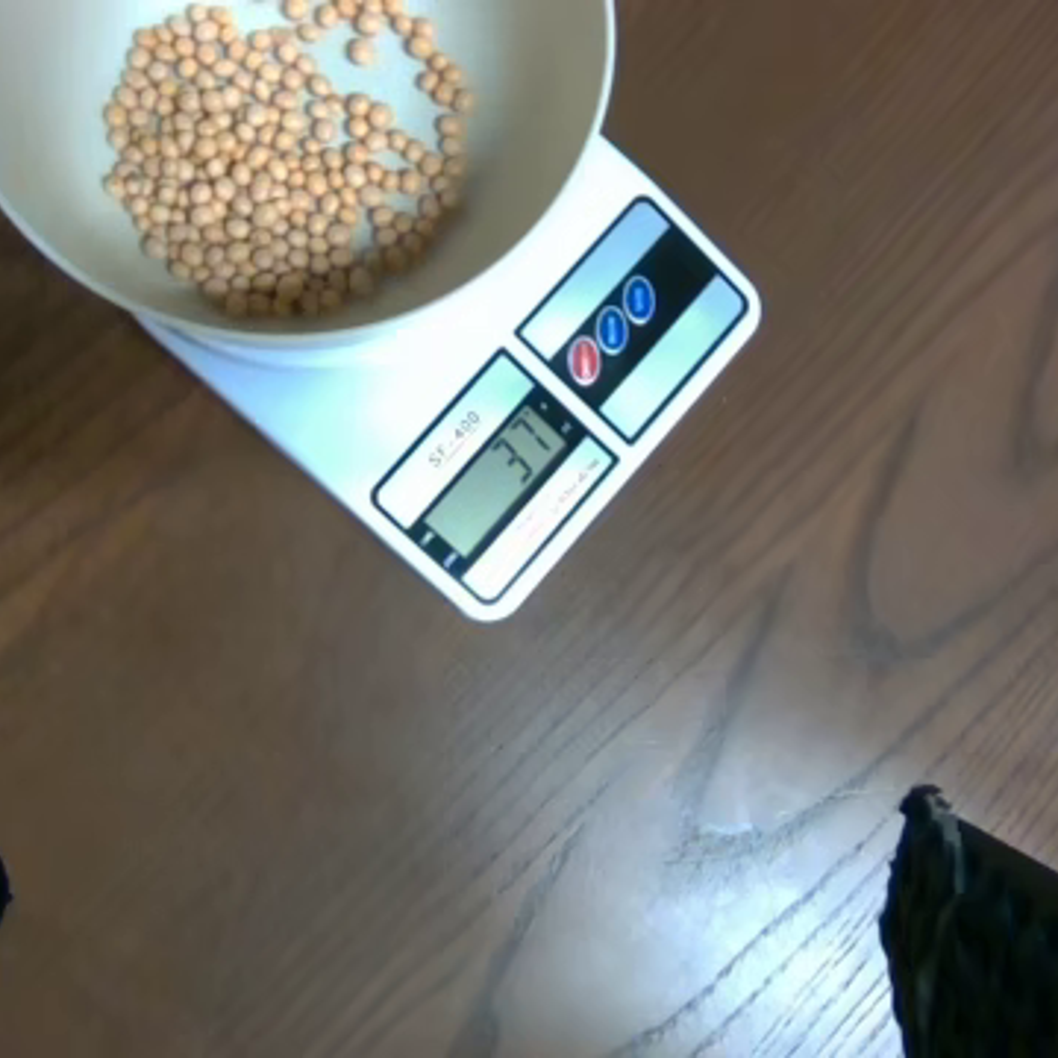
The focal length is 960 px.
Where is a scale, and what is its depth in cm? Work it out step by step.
Pixel: (480, 436)
Opposite edges: (316, 481), (613, 148)
Size in the image = sqrt((613 - 316)^2 + (481 - 148)^2) = 446 px
Actual size: about 15.1 cm
Depth = focal length * actual size / size in the image = 960 * 15.1 / 446 = 32.5 cm
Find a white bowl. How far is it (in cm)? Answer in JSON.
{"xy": [27, 54], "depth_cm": 25.3}
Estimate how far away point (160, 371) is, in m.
0.326
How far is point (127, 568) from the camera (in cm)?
32.0
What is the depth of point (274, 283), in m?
0.285
